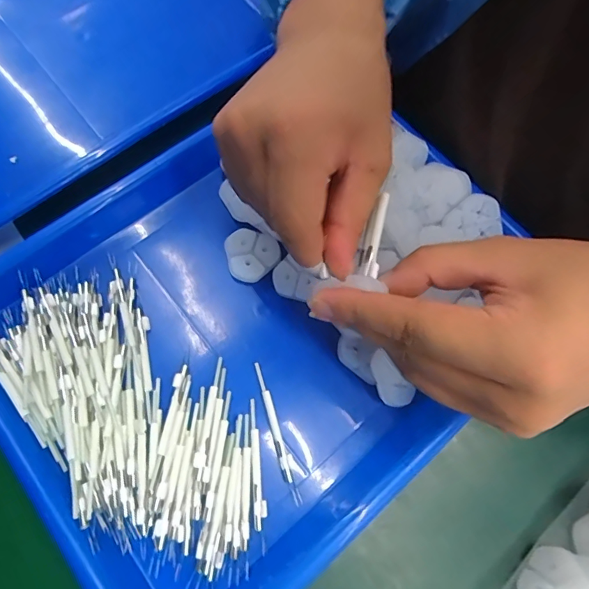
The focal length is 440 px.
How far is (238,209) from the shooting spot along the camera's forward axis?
0.31 metres

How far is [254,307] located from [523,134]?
7.70 inches

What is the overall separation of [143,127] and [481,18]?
0.22 m

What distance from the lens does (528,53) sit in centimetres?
24.7

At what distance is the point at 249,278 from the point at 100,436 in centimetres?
13.1

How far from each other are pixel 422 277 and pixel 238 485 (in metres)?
0.15

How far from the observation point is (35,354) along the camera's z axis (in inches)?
9.52

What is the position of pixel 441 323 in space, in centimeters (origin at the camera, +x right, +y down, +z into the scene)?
(5.8, 1.1, 18.8)

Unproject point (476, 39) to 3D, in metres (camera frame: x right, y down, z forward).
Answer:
(0.104, -0.149, 0.264)

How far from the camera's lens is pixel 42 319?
0.25 metres

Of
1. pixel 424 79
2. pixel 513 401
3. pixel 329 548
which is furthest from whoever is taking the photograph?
pixel 424 79

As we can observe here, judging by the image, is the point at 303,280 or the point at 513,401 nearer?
the point at 513,401

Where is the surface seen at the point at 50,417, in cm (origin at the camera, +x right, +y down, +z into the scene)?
(-13.7, 6.9, 23.5)

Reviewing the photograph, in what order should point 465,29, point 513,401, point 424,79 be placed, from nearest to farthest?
point 513,401 < point 465,29 < point 424,79

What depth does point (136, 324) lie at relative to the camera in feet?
0.89

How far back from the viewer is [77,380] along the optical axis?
9.60 inches

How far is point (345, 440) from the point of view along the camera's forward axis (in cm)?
28.2

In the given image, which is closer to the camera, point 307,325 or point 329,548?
point 329,548

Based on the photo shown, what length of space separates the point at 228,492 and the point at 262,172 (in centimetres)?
17.7

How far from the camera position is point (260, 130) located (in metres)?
0.19

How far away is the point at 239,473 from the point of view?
0.26m

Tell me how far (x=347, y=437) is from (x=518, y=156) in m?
0.20

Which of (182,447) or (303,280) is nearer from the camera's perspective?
(182,447)
